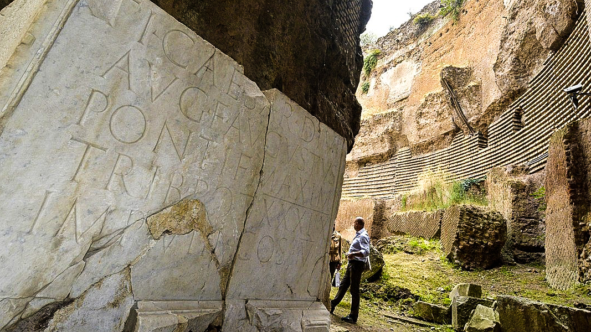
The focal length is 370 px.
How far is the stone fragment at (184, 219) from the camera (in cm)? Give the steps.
Opposite edges: (146, 223), (208, 220)
Real size ≈ 30.2 cm
Apparent size = sqrt((208 - 146)^2 + (223 - 220)^2) = 62 px
Distance = focal length * real size / apparent size = 370 * 30.2 / 62 = 180.2 cm
